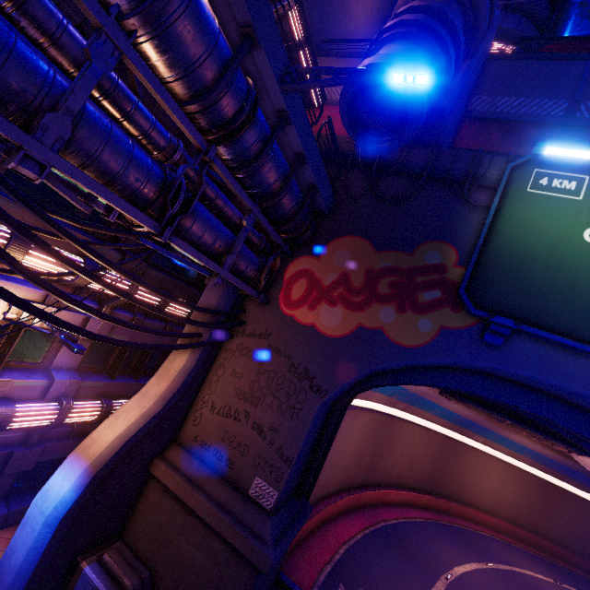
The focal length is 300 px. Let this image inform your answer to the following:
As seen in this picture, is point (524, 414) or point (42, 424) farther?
point (524, 414)

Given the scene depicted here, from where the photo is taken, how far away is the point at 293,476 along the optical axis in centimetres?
1030

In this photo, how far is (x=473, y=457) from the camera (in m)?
34.7

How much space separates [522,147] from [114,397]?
65.6ft

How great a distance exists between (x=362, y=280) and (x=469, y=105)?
1013 cm

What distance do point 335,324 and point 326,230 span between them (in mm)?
3903

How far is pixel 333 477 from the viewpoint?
2027 centimetres

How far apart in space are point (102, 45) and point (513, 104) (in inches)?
609

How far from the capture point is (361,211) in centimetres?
1174

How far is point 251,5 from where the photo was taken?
18.2 feet

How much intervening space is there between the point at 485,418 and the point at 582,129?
2780cm

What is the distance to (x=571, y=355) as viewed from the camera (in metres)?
8.34

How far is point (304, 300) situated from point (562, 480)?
155 feet

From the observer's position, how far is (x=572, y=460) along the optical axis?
34.0 meters

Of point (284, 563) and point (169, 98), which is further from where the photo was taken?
point (284, 563)

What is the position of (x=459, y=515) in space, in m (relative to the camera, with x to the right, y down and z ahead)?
(18.56, 24.91, 33.28)

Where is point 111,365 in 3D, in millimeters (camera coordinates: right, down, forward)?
(-7525, 2886, 12070)

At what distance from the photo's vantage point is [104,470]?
8.53 m

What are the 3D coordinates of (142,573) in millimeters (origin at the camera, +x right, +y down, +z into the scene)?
(-4828, 8825, 9336)

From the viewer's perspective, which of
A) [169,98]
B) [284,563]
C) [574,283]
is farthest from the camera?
[284,563]

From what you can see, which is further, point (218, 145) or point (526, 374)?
point (526, 374)

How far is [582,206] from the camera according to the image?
8766mm

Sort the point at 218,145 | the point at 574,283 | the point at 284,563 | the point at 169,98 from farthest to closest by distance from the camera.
the point at 284,563
the point at 574,283
the point at 218,145
the point at 169,98
